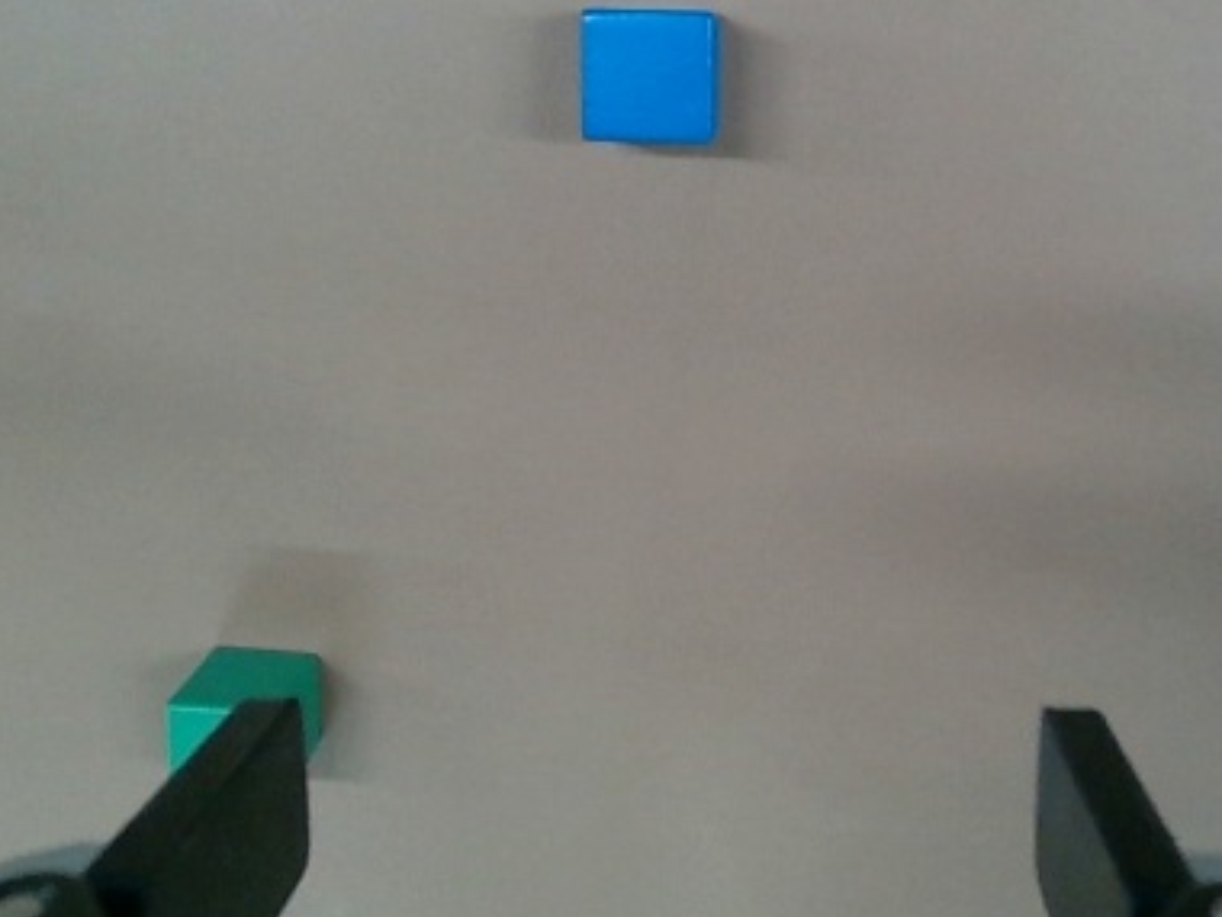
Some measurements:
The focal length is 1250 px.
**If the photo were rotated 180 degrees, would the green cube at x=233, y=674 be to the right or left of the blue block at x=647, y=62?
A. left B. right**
B

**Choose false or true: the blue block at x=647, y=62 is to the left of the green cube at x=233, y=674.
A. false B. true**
A

